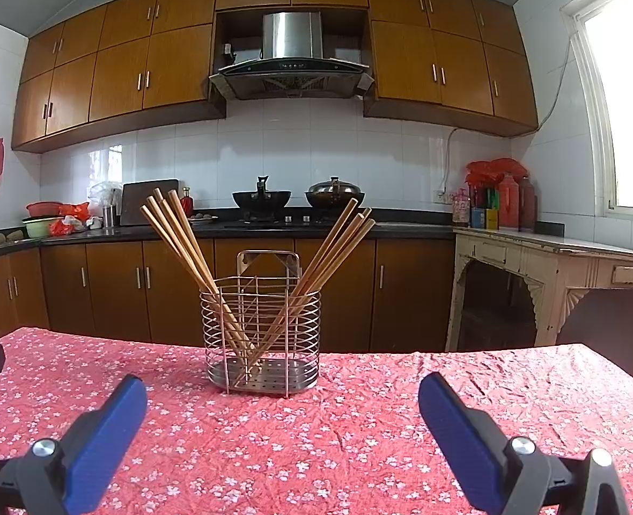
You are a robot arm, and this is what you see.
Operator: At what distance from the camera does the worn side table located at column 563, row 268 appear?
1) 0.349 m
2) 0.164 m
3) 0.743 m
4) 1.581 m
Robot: 3
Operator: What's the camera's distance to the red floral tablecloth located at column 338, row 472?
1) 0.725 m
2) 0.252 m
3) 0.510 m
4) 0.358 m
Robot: 2
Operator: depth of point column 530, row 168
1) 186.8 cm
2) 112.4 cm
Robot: 1
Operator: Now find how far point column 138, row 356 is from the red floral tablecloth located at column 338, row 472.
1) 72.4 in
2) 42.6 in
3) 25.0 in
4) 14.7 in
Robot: 4
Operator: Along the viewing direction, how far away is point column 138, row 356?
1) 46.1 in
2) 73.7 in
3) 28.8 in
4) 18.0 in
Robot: 4
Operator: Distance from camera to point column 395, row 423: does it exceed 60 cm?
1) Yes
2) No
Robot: 2
